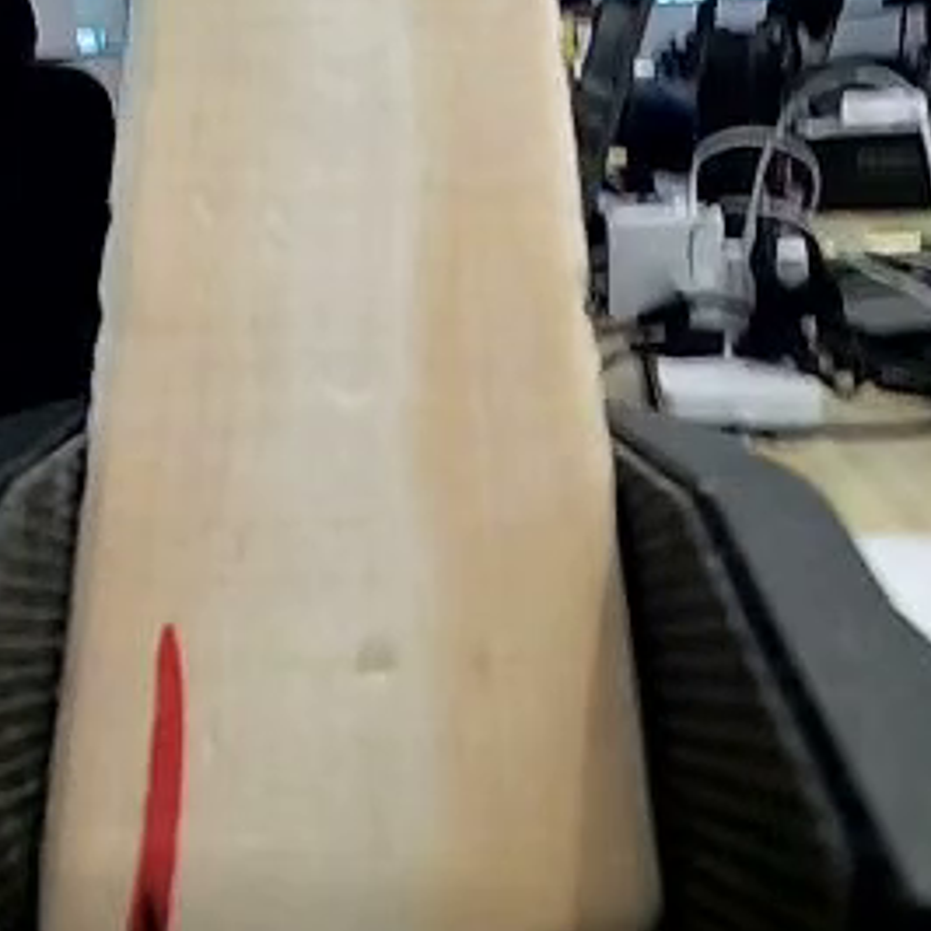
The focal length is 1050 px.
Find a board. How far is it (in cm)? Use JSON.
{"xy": [351, 887], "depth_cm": 6.7}
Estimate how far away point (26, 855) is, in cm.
6.8
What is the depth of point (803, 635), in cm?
5.9
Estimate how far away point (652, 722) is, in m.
0.072
